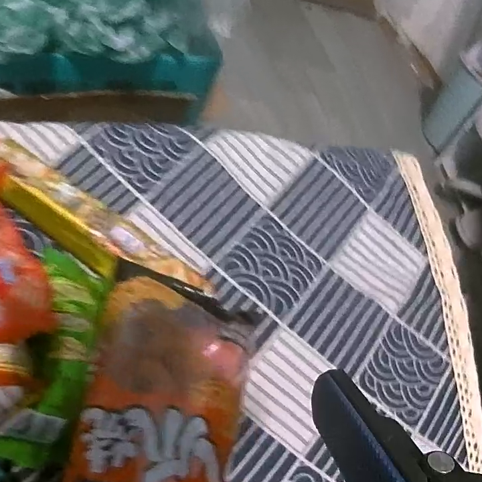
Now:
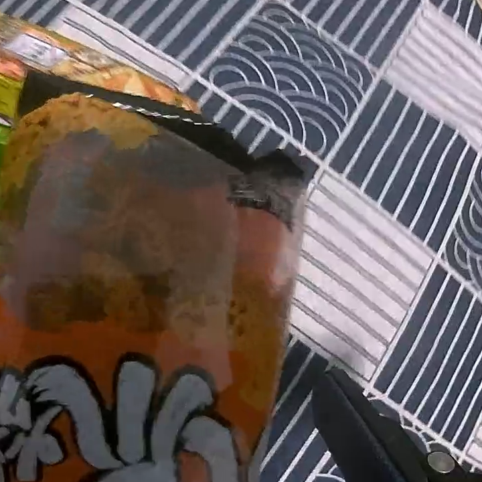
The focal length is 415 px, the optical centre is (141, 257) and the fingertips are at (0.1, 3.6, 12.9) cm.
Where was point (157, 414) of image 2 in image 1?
[182, 435]
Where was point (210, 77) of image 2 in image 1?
[221, 266]
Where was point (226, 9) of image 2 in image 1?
[237, 218]
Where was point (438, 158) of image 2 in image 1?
[361, 320]
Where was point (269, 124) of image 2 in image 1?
[252, 297]
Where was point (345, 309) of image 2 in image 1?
[288, 410]
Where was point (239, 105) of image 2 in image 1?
[236, 285]
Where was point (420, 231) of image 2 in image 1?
[342, 366]
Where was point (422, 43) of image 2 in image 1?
[362, 241]
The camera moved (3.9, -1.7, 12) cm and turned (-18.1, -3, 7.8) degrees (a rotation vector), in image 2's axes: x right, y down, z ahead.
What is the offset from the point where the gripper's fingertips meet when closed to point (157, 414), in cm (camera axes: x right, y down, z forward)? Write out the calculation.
In image 1: (182, 435)
Lens distortion: too large to triangulate
Depth by eye ≈ 9.1 cm
Right of the camera ≈ 0.4 cm
Down from the camera ≈ 3.6 cm
From the fingertips = (right, down, depth) - fingertips = (0.4, 3.6, 9.1) - (0.1, 3.6, 12.9) = (0.3, 0.0, -3.8) cm
Between the fingers? maybe
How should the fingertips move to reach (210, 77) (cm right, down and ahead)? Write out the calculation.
In image 1: (221, 266)
Lens distortion: too large to triangulate
Depth by eye ≈ 18.0 cm
Right of the camera ≈ 3.3 cm
Down from the camera ≈ -8.4 cm
From the fingertips = (right, down, depth) - fingertips = (3.3, -8.4, 18.0) - (0.1, 3.6, 12.9) = (3.2, -12.0, 5.1) cm
Between the fingers? no
